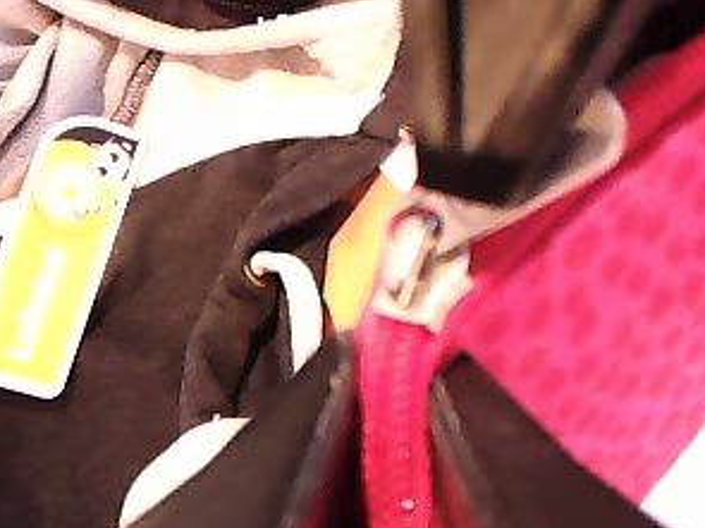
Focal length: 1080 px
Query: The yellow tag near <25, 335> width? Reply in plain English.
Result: It's about 3 centimeters across.
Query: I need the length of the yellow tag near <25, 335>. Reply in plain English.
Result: About 10 centimeters, I think.
